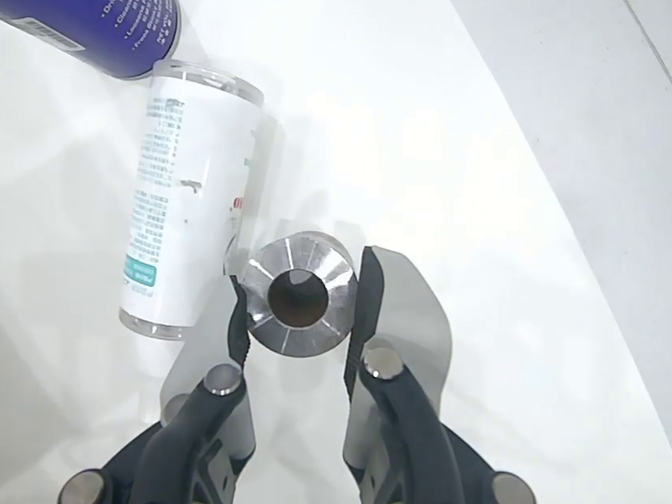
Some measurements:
[request] If the white-labelled bottle @ (187, 192) and the short metal cylinder @ (292, 278) got mixed up and traded places, where would the white-labelled bottle @ (187, 192) sit relative to the short metal cylinder @ (292, 278) afterward, right or left?
[reply] right
[request] If the photo is flipped horizontally, on which side of the white-labelled bottle @ (187, 192) would the short metal cylinder @ (292, 278) appear: left or right?
[reply] left
